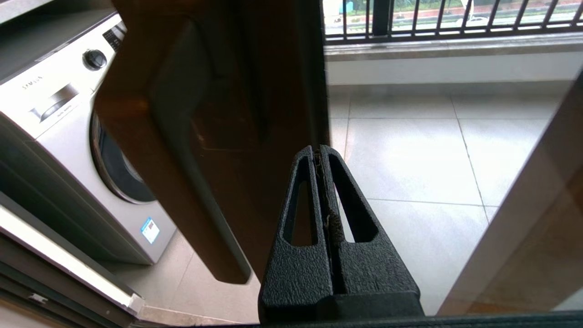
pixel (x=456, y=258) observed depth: 103.3 centimeters
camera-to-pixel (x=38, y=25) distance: 101.0 centimeters
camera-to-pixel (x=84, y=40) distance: 87.9 centimeters
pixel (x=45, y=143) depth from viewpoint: 77.2 centimeters
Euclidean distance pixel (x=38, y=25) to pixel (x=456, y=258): 167.9 centimeters
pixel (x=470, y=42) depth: 145.3 centimeters
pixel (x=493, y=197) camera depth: 114.6 centimeters
